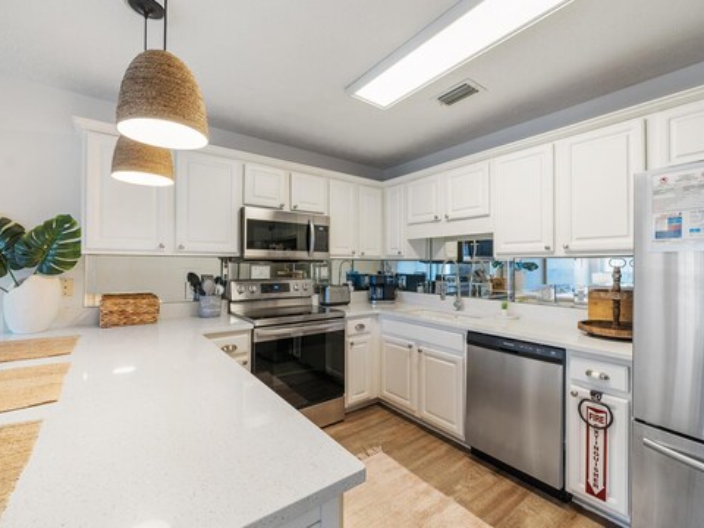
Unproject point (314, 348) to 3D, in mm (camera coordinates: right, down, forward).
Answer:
(-274, 660, 2608)

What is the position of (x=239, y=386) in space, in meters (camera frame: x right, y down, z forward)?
(-0.37, 0.42, 1.16)

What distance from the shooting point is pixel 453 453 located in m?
2.23

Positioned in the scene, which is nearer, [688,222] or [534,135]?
[688,222]

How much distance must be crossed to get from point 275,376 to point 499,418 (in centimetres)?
154

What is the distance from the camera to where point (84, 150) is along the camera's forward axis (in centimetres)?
218

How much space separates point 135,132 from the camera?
117 centimetres

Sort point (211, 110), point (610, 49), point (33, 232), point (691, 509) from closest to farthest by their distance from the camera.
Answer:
point (691, 509) → point (610, 49) → point (33, 232) → point (211, 110)

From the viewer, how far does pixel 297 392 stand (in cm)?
250

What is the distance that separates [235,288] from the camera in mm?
2731

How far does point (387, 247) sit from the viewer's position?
11.3ft

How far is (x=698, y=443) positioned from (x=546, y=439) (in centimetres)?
70

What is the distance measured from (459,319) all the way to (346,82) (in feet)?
6.05

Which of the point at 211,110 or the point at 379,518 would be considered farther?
the point at 211,110

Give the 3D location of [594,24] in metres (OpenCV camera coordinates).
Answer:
(1.17, -1.15, 1.48)

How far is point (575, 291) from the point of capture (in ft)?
7.17

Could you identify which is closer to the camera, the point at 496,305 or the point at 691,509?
the point at 691,509

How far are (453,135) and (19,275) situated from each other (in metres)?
3.31

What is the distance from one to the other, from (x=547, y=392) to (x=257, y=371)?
6.05 feet

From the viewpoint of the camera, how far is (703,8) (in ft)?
4.44

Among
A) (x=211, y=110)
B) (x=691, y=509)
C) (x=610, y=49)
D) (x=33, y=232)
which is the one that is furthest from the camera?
(x=211, y=110)

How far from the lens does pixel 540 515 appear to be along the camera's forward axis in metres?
1.65

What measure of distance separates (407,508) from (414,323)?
1.22 meters
